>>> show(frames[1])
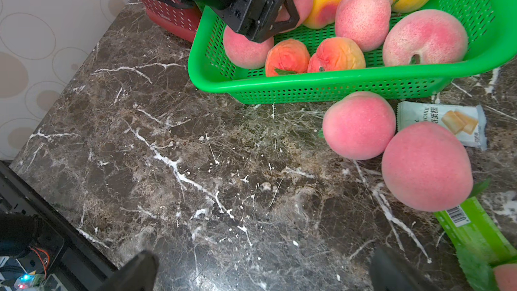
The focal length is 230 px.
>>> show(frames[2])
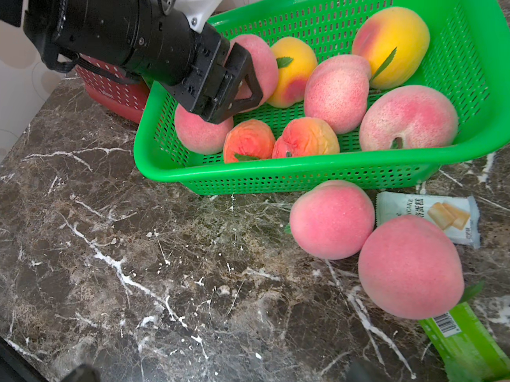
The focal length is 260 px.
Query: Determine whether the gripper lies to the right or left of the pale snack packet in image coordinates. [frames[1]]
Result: left
